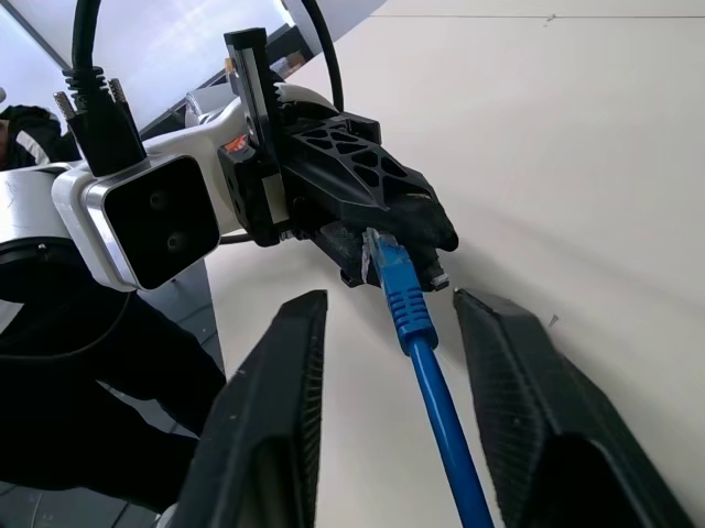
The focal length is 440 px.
Could you estimate how far the spot at pixel [272, 89] is from the camera?
(a) 152 mm (b) 70 mm (c) 103 mm (d) 48 mm

(a) 152 mm

Let me know how far beyond the spot at pixel [292, 398] the spot at pixel [400, 193] sits along the viewing direction.
(a) 108 mm (b) 64 mm (c) 183 mm

(b) 64 mm

How far into the scene is the spot at pixel [698, 395], counting from the camera?
(a) 149 mm (b) 546 mm (c) 285 mm

(a) 149 mm

Compute the depth of the spot at pixel [68, 211] in camera coordinates.
(a) 697 mm (b) 73 mm (c) 329 mm (d) 155 mm

(d) 155 mm

The spot at pixel [267, 69] is less than 70 mm from camera, true?
(a) No (b) Yes

(a) No

How far off is the spot at pixel [663, 382] from whoever took this picture?
(a) 156 mm (b) 315 mm (c) 77 mm

(a) 156 mm

So how far is the spot at pixel [400, 193] from the spot at pixel [698, 395]?
(a) 80 mm (b) 128 mm

(b) 128 mm

